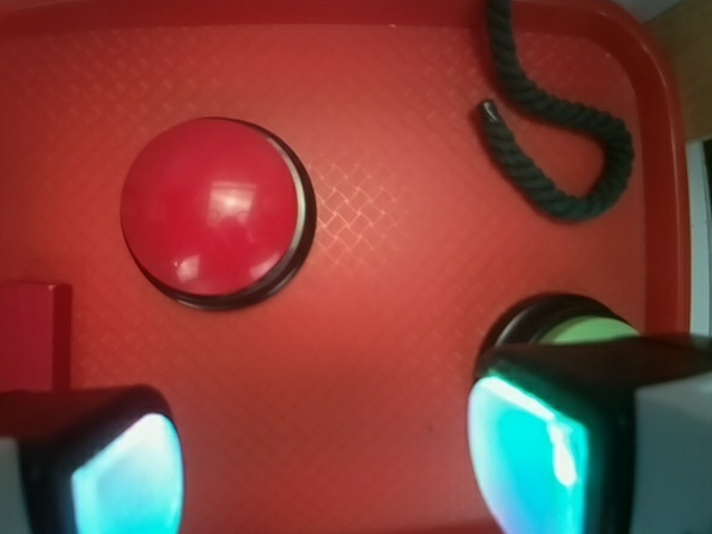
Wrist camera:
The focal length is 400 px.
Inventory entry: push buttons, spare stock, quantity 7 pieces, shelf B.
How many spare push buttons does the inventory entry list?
The entry lists 7 pieces.
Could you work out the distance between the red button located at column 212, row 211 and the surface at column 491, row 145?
approx. 134 millimeters
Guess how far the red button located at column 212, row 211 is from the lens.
approx. 145 millimeters
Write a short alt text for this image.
Gripper fingers above a red tray holding a red button, a dark cord and a few other items.
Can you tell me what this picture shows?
It shows a close view down into a red tray with a shiny red dome button, a curved dark cord and other objects, with the gripper's fingers along the bottom edge.
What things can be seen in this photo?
A red tray, a round red button, a dark cord, a red block, a partly hidden green round object with a black base, and two gripper fingers are in view.
